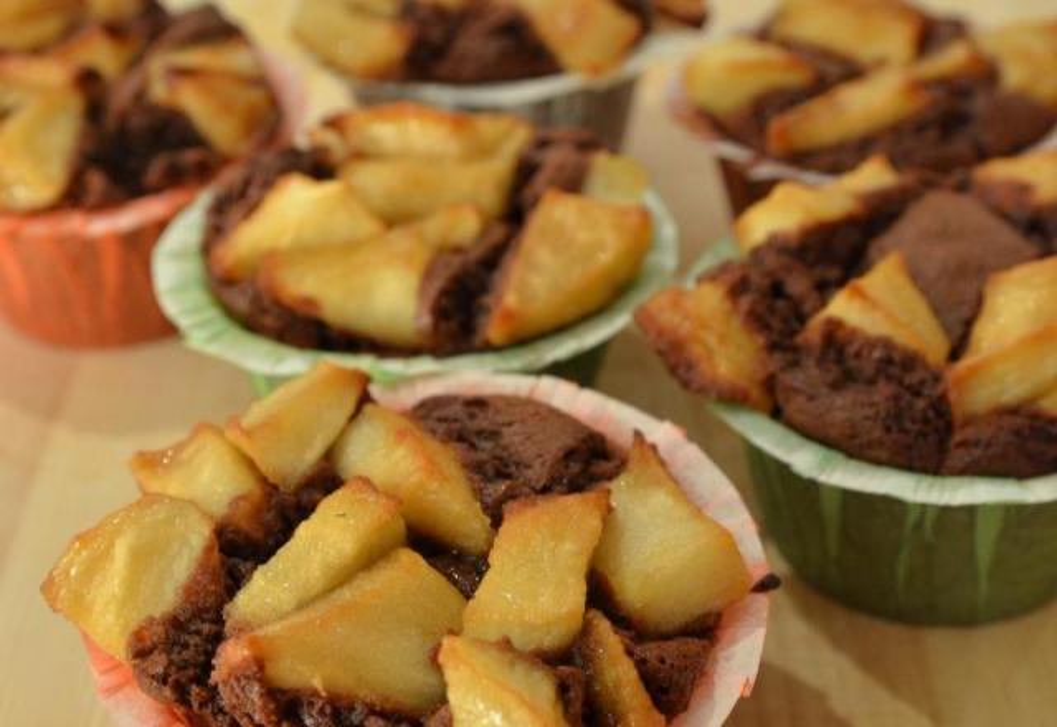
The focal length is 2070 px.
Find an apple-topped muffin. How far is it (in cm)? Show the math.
Pixel: (428, 233)
Edge pixels: (207, 250), (649, 217)
Span in pixels = √((649 − 207)² + (250 − 217)²) = 443 px
Actual span ≈ 6.4 cm
Depth = focal length × actual span / span in pixels = 2070 × 6.4 / 443 = 29.9 cm
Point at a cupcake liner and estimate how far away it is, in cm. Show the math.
Pixel: (385, 370)
Edge pixels: (162, 306), (663, 286)
Span in pixels = √((663 − 162)² + (306 − 286)²) = 501 px
Actual span ≈ 7.2 cm
Depth = focal length × actual span / span in pixels = 2070 × 7.2 / 501 = 29.7 cm
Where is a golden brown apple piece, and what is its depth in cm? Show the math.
Pixel: (359, 641)
Edge pixels: (213, 674), (461, 615)
Span in pixels = √((461 − 213)² + (674 − 615)²) = 255 px
Actual span ≈ 2.8 cm
Depth = focal length × actual span / span in pixels = 2070 × 2.8 / 255 = 22.7 cm
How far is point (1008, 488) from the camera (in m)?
0.260
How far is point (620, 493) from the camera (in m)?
0.245
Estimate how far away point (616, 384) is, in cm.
33.7
